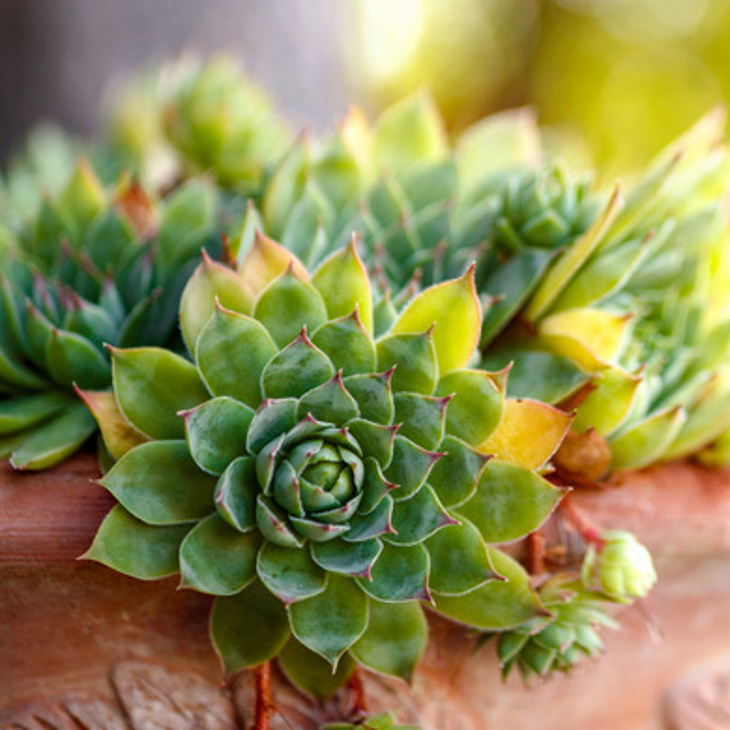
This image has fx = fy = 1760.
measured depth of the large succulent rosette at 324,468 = 31.7 centimetres
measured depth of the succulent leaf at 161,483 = 32.5 centimetres
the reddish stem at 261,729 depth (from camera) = 33.2 centimetres
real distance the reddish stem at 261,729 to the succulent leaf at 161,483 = 5.0 centimetres
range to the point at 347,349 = 32.4 centimetres
